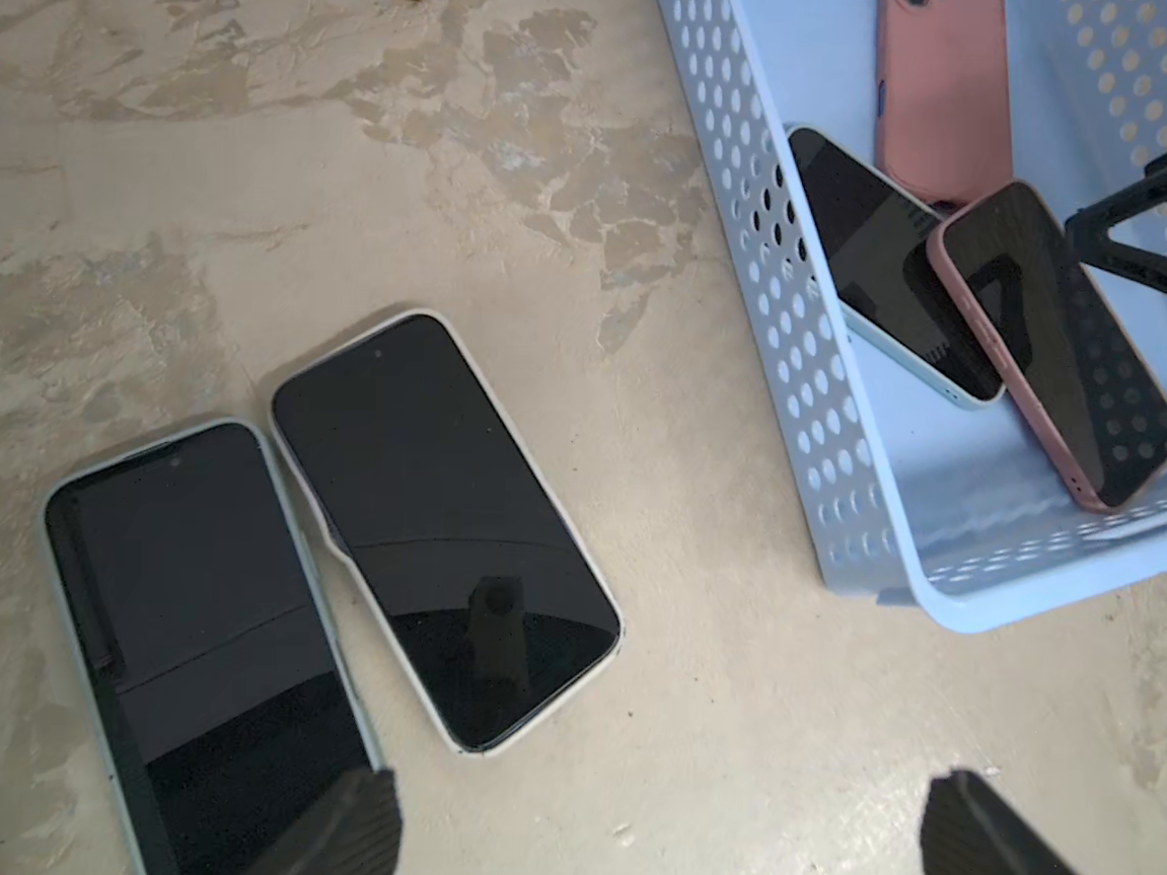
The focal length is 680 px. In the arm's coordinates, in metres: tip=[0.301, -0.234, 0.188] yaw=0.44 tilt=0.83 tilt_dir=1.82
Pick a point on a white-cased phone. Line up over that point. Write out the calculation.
White-cased phone: pixel (443, 532)
Spot straight below the gripper: (577, 725)
Gap right in the picture: about -0.052 m
Gap up in the picture: about 0.062 m
Picture right, in the arm's axes = (cos(yaw), sin(yaw)) = (cos(0.44), sin(0.44)) = (0.905, 0.426)
Picture up, in the arm's axes = (-sin(yaw), cos(yaw)) = (-0.426, 0.905)
Move = gap right * picture right + gap up * picture up = -0.052 * (0.905, 0.426) + 0.062 * (-0.426, 0.905) = (-0.073, 0.034) m
New position = tip + move = (0.301, -0.234) + (-0.073, 0.034) = (0.228, -0.200) m
Distance to move = sqrt((-0.073)^2 + 0.034^2) = 0.081 m
Lined up already (within 0.02 m)? 0.081 >= 0.02, so no
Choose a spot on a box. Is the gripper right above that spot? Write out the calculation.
Box: pixel (781, 249)
Spot straight below the gripper: (577, 725)
Gap right in the picture: about 0.066 m
Gap up in the picture: about 0.160 m
Picture right, in the arm's axes = (cos(yaw), sin(yaw)) = (cos(0.44), sin(0.44)) = (0.905, 0.426)
Picture up, in the arm's axes = (-sin(yaw), cos(yaw)) = (-0.426, 0.905)
Move = gap right * picture right + gap up * picture up = 0.066 * (0.905, 0.426) + 0.160 * (-0.426, 0.905) = (-0.008, 0.173) m
New position = tip + move = (0.301, -0.234) + (-0.008, 0.173) = (0.293, -0.061) m
Distance to move = sqrt((-0.008)^2 + 0.173^2) = 0.173 m
Lined up (within 0.02 m)? 0.173 >= 0.02, so no
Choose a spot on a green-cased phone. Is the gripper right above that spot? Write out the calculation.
Green-cased phone: pixel (200, 649)
Spot straight below the gripper: (577, 725)
Gap right in the picture: about -0.124 m
Gap up in the picture: about 0.024 m
Picture right, in the arm's axes = (cos(yaw), sin(yaw)) = (cos(0.44), sin(0.44)) = (0.905, 0.426)
Picture up, in the arm's axes = (-sin(yaw), cos(yaw)) = (-0.426, 0.905)
Move = gap right * picture right + gap up * picture up = -0.124 * (0.905, 0.426) + 0.024 * (-0.426, 0.905) = (-0.122, -0.031) m
New position = tip + move = (0.301, -0.234) + (-0.122, -0.031) = (0.179, -0.265) m
Distance to move = sqrt((-0.122)^2 + (-0.031)^2) = 0.126 m
Lined up (within 0.02 m)? 0.126 >= 0.02, so no
